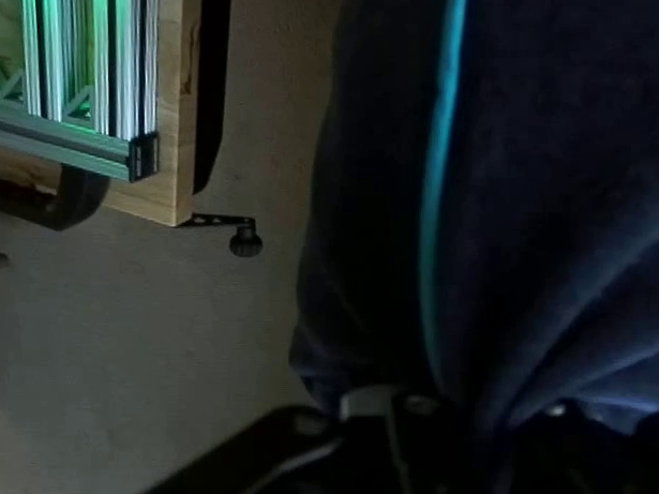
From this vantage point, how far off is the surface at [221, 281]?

about 167.9 cm

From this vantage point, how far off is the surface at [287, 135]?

about 149.4 cm

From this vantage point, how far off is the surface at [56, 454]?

about 212.9 cm

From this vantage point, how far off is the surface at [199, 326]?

about 174.8 cm

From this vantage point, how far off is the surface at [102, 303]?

about 185.3 cm

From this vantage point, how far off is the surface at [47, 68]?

about 68.5 cm

